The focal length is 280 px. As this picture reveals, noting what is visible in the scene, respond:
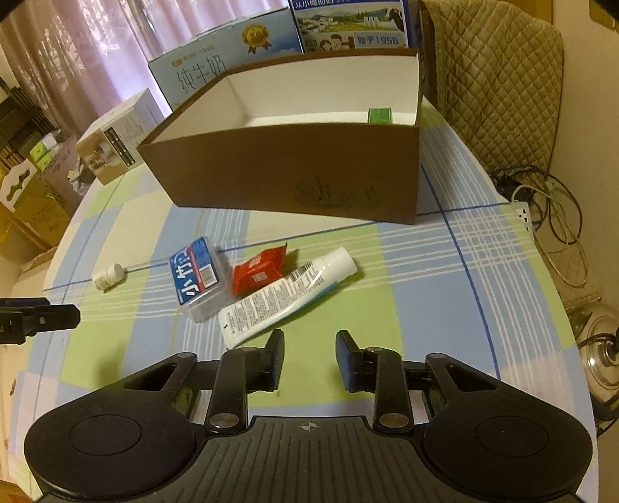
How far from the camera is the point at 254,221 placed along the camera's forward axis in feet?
1.130

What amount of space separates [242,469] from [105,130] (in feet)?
2.187

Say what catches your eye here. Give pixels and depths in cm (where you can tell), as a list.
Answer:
- small white bottle [110,276]: 33.7 cm
- white tube [286,296]: 25.9 cm
- red packet [259,271]: 26.7 cm
- green carton [380,115]: 31.3 cm
- blue-labelled clear case [197,276]
- quilted chair [498,77]: 45.3 cm

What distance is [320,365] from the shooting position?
22.9cm

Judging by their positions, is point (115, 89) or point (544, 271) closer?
point (544, 271)

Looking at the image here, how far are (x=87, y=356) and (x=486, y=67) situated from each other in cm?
89.5

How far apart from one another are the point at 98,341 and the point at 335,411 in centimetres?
31.3

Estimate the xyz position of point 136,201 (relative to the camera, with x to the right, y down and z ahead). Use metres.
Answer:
(-0.319, -0.126, 0.459)

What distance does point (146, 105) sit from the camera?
0.492 meters

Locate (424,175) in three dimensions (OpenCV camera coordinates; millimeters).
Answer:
(143, -114, 322)

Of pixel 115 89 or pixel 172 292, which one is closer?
pixel 172 292

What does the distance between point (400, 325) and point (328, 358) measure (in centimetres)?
6.7

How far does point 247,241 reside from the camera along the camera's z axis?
0.329 metres

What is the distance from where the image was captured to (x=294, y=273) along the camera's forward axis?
0.267 metres

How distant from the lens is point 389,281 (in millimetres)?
258

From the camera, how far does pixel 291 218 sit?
33.2 cm

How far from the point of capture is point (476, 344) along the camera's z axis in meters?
0.203
